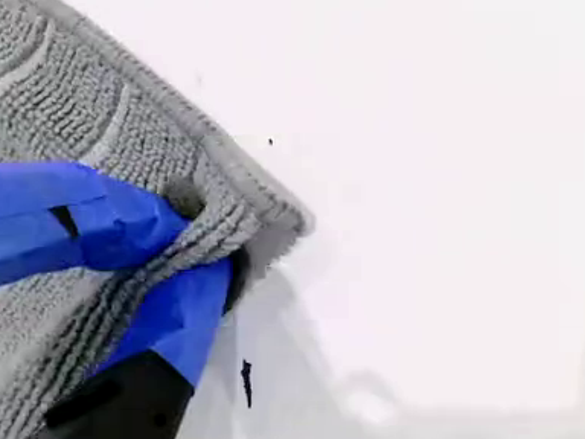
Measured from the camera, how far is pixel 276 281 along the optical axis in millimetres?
166

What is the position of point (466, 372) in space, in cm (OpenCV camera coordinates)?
(3.9, 3.4, 15.8)

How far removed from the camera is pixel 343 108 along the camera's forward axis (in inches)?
6.82

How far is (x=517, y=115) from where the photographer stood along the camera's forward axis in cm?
16.6

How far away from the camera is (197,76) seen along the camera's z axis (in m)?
0.182

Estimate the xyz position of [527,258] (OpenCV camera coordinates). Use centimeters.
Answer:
(5.4, 0.9, 16.0)

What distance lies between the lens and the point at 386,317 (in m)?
0.162

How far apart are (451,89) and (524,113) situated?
1.8cm

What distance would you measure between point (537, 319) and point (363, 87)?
0.068 meters

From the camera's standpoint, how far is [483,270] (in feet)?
0.528

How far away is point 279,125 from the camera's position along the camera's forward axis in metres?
0.175

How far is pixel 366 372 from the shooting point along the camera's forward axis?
16.1cm

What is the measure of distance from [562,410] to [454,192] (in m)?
0.053

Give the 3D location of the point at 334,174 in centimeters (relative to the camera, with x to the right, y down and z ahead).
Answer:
(1.0, -1.1, 17.0)

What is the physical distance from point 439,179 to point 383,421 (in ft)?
0.188

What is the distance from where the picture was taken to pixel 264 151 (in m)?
0.175

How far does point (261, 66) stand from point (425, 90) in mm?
43

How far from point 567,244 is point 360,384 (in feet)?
0.187
